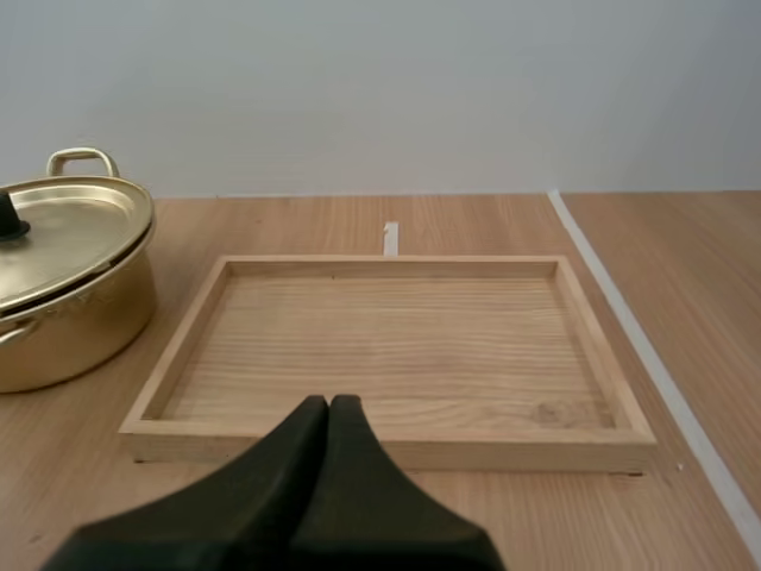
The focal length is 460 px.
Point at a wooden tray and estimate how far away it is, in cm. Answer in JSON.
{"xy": [479, 363], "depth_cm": 27.9}
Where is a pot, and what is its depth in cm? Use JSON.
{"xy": [77, 294], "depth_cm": 24.9}
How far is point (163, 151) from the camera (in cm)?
45.8
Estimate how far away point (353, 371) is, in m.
0.276
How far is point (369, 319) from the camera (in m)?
0.314
